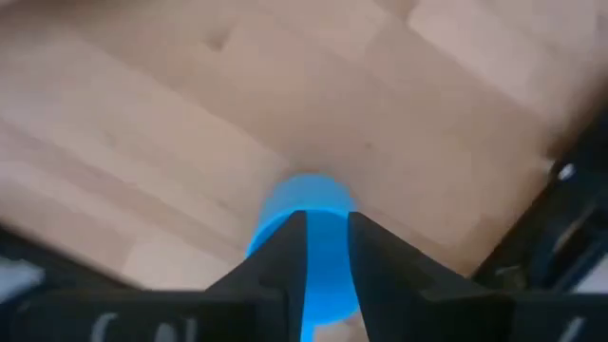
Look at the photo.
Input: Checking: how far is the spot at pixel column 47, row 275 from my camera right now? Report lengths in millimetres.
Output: 287 mm
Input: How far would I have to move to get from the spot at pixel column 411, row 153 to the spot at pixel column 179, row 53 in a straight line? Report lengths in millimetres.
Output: 212 mm
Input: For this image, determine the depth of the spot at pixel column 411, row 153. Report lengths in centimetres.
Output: 27.8 cm
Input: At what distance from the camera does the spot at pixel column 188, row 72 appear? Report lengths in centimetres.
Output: 25.1 cm
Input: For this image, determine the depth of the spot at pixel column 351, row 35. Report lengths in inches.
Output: 9.8 in
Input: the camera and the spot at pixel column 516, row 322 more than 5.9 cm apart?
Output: No
